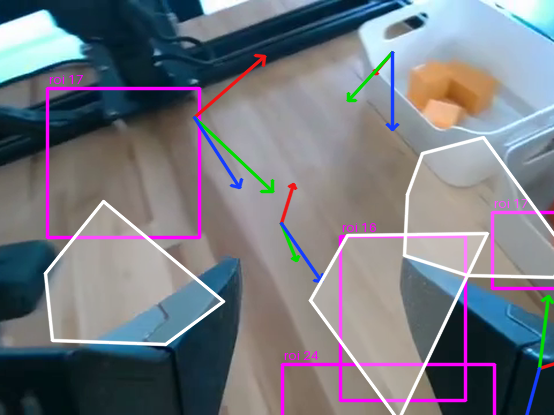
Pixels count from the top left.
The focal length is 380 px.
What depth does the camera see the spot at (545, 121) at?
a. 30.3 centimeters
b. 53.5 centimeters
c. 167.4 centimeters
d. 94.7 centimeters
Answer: a
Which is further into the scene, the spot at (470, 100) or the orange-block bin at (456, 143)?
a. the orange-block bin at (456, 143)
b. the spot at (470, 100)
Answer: b
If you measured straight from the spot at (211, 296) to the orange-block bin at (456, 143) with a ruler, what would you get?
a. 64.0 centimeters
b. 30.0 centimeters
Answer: b
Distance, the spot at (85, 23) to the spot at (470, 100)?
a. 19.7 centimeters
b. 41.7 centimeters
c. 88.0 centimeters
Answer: b
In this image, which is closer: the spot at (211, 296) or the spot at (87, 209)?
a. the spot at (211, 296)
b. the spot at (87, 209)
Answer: a
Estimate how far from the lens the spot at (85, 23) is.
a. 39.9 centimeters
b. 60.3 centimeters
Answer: a
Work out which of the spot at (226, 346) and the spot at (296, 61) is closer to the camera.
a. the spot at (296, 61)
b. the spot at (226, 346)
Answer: b
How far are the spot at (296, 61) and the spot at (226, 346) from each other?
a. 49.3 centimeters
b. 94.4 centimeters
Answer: a
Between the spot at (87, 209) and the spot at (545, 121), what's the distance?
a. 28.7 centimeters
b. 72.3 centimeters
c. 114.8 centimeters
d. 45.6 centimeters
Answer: d
